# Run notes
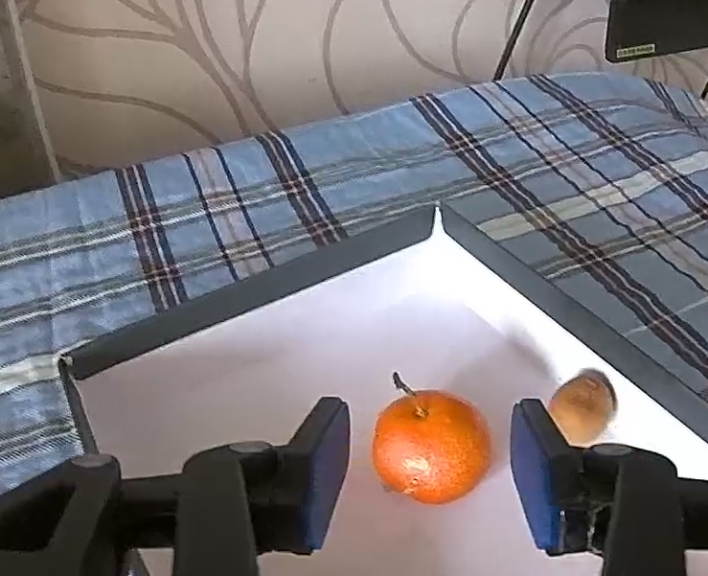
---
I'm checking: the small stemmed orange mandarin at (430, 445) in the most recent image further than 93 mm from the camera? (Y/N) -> Y
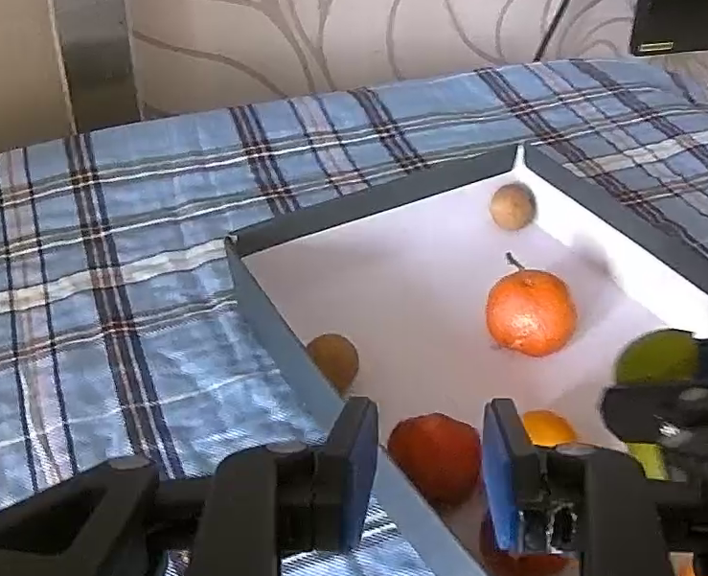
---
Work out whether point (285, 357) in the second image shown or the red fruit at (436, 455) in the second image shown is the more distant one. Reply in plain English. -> The farther one is point (285, 357) in the second image shown.
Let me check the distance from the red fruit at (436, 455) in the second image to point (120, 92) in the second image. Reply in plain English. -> My estimate is 379 mm.
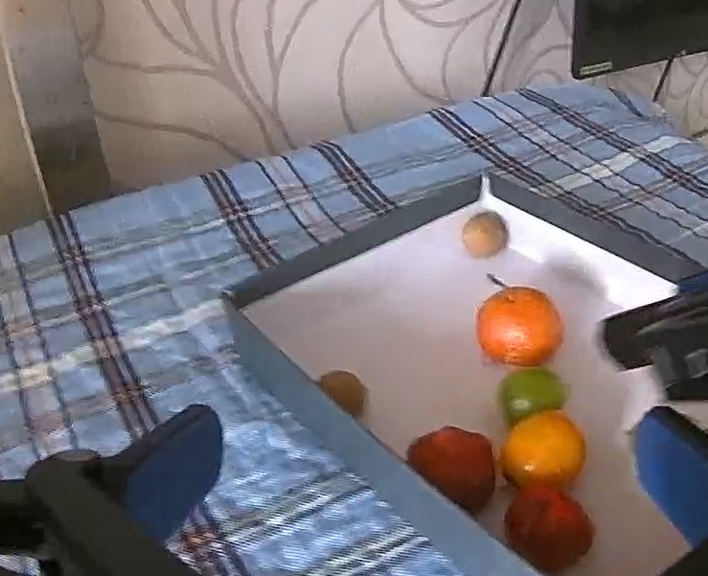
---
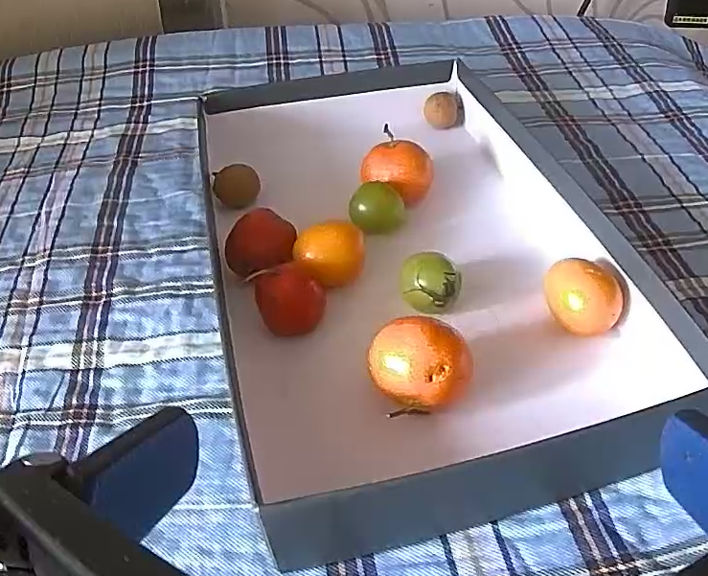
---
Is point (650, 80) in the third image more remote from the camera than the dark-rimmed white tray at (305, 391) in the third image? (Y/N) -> Y
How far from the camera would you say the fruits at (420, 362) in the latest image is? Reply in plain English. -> The camera is 256 mm from the fruits at (420, 362) in the latest image.
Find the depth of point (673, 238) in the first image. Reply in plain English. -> 339 mm or so.
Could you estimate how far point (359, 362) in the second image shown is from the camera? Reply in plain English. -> It's about 301 mm away.
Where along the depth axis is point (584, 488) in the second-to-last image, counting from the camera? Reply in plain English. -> Roughly 259 mm.
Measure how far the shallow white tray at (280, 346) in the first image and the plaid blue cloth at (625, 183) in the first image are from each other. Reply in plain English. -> It's about 215 mm.
